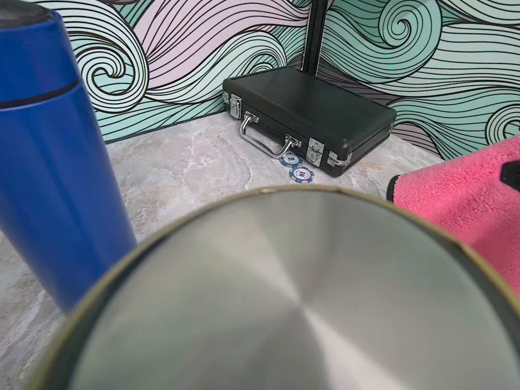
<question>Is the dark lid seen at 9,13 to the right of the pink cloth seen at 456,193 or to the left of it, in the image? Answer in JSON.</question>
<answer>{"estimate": "left"}</answer>
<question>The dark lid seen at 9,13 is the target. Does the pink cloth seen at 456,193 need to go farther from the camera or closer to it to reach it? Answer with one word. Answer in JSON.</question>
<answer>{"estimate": "closer"}</answer>
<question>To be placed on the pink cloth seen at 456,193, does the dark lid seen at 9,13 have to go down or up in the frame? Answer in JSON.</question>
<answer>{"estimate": "down"}</answer>
